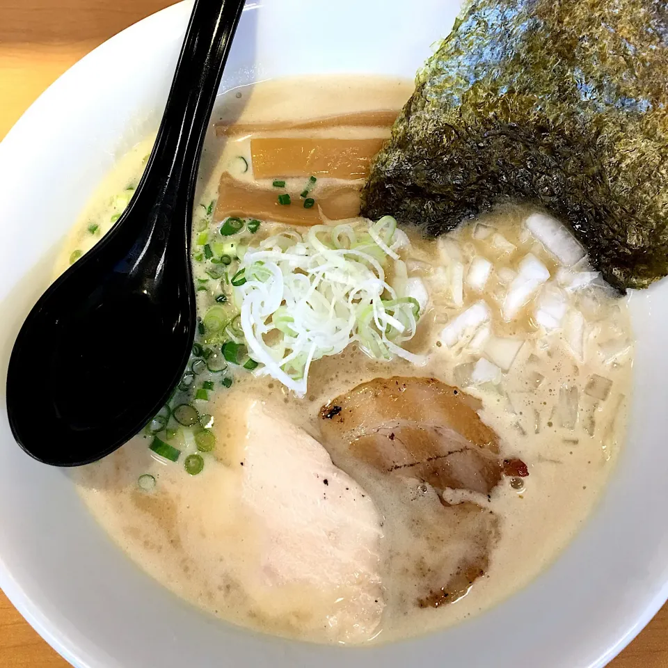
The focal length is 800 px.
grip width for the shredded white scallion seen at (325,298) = 5.0 cm
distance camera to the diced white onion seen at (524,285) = 24.4 cm
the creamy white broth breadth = 16.6 cm
